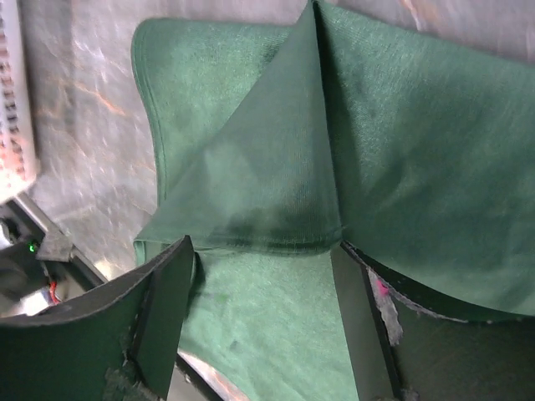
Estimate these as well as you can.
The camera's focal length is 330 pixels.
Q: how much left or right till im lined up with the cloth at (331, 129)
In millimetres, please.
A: 29 millimetres to the right to line up with the cloth at (331, 129).
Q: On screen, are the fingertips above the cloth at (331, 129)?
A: No.
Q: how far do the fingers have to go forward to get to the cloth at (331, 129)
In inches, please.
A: Estimated 1.1 inches.
